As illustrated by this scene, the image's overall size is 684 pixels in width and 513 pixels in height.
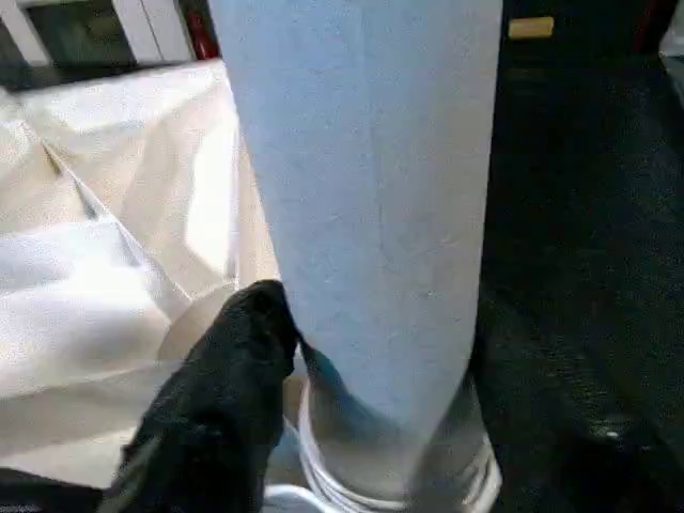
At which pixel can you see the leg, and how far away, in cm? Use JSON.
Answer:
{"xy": [369, 193], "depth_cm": 5.5}

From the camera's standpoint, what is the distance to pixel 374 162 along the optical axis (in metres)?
0.053

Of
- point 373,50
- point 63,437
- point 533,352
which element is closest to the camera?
point 373,50

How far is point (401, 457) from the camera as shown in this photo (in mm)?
85

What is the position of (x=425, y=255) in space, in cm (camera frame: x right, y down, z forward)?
(1.2, -0.1, 6.2)

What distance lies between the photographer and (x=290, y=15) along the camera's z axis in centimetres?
4.5

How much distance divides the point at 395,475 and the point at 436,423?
16 millimetres

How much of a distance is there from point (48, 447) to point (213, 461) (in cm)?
18.5

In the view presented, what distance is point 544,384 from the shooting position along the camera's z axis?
63 millimetres

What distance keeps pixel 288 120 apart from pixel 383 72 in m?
0.013

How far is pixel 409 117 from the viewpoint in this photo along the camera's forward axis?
0.163ft

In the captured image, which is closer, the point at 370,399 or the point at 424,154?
the point at 424,154

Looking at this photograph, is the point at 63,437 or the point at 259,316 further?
the point at 63,437

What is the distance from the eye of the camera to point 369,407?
79 mm

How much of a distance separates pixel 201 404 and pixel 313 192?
0.033 meters

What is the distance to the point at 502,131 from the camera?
388 mm

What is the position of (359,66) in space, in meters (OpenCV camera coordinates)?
(0.002, -0.022, 0.046)

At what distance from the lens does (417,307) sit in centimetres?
6.6
